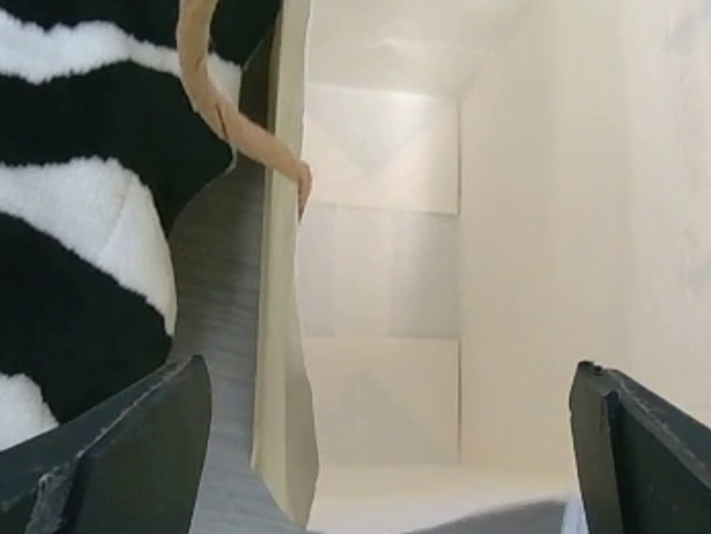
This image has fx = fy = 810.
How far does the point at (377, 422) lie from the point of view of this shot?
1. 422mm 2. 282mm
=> 1
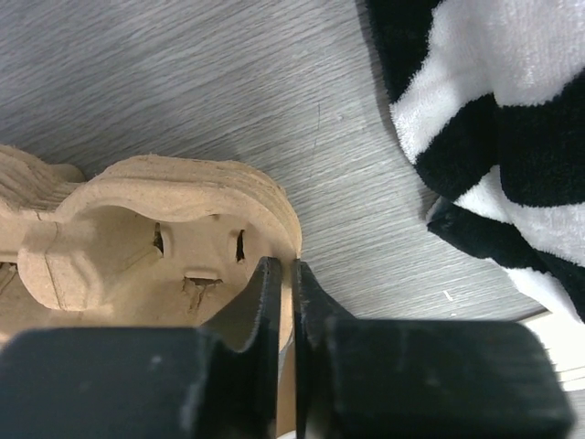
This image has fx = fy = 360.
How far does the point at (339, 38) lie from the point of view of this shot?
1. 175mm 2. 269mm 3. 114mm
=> 1
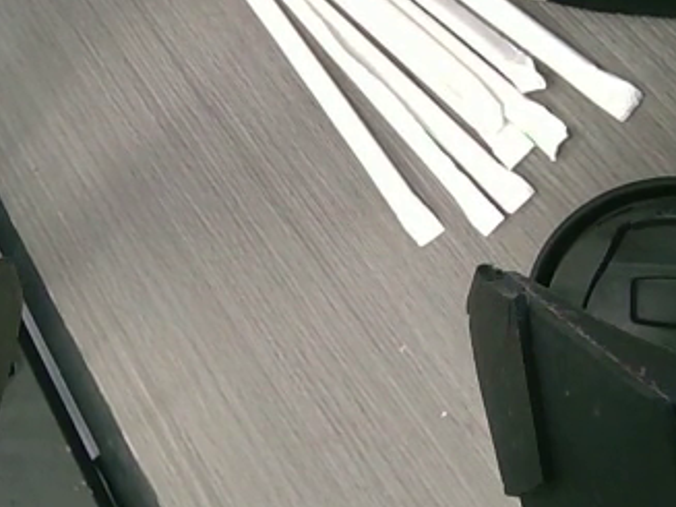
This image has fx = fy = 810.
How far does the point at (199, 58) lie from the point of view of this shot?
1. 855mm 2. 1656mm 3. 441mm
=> 3
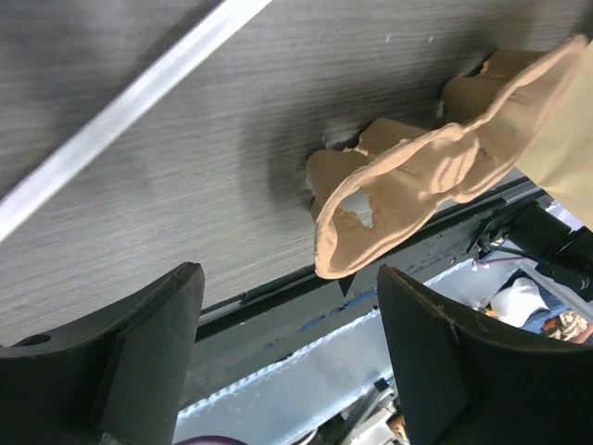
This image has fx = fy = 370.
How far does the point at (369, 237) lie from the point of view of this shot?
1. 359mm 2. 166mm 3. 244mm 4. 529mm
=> 3
